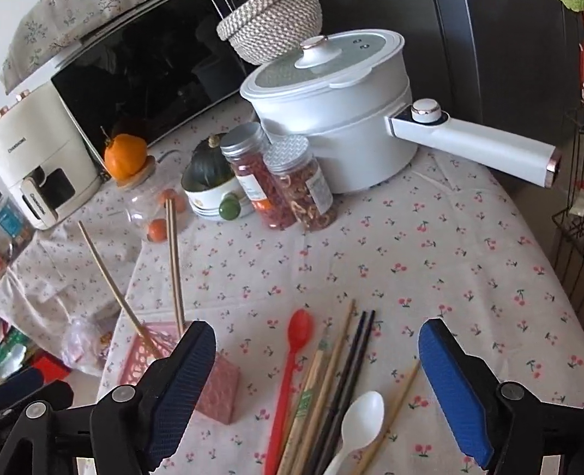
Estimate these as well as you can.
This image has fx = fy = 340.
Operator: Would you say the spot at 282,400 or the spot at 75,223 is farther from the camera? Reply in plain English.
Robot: That would be the spot at 75,223.
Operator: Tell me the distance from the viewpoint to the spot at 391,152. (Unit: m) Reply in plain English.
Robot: Around 0.419m.
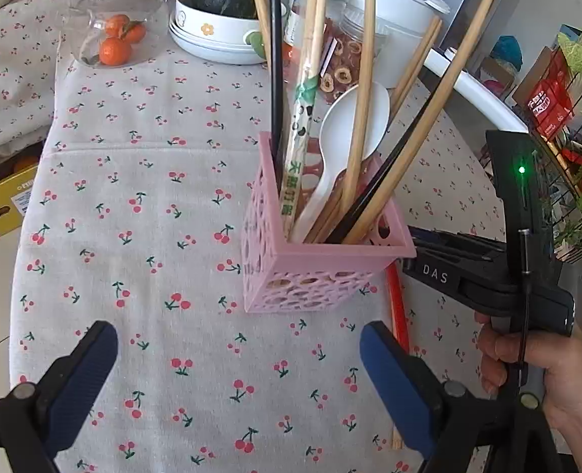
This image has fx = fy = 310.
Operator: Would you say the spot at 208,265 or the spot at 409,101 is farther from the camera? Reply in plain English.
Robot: That would be the spot at 409,101.
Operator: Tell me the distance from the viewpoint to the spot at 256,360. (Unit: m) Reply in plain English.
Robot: Around 0.197m.
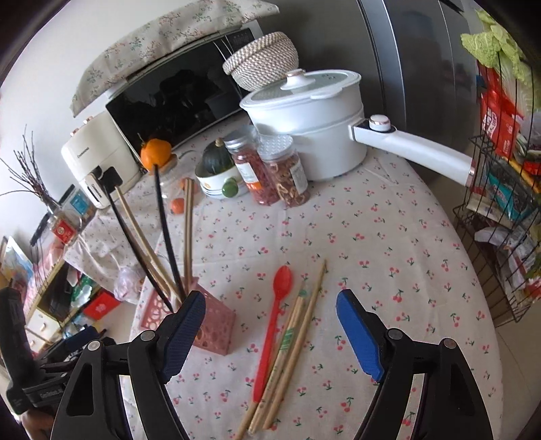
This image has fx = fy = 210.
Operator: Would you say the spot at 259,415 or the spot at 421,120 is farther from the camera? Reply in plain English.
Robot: That would be the spot at 421,120.
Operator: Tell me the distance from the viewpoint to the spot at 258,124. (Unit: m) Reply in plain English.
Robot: Around 0.322m.
